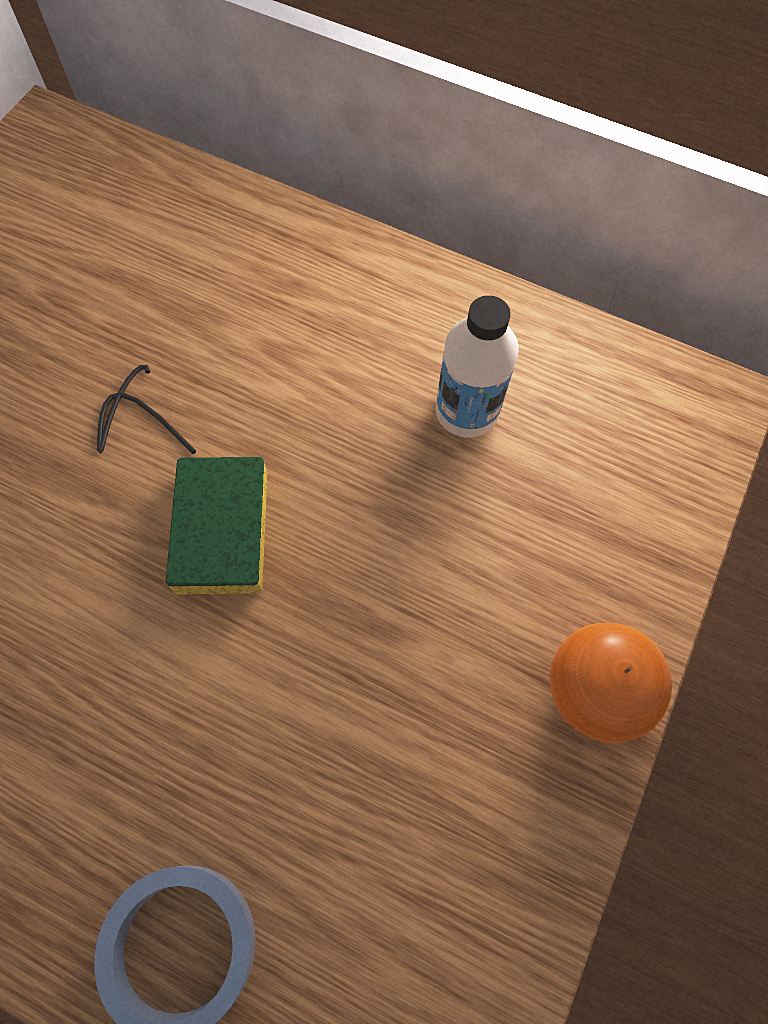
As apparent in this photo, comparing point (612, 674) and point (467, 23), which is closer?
point (612, 674)

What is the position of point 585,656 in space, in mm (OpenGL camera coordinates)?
(137, -98, -524)

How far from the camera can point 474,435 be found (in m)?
0.664

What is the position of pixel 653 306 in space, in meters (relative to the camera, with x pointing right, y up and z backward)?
(0.270, 0.206, -0.771)

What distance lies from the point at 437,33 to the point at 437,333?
1774 millimetres

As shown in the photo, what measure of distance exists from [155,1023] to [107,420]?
0.447 m

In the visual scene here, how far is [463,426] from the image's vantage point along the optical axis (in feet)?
2.133

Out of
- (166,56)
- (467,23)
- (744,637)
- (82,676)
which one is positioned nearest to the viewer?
(82,676)

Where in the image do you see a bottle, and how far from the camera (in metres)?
(476,368), 0.575 metres

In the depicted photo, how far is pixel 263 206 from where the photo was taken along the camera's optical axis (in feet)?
2.504

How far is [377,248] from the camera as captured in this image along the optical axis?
2.445 ft

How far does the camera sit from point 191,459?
62.3 cm

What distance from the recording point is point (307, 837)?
542mm

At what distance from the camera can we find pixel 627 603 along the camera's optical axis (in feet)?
2.007

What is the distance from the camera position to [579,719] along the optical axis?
525 millimetres

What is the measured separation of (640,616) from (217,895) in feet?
1.212

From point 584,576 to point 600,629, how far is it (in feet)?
0.287

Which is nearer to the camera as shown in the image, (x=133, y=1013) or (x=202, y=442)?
(x=133, y=1013)
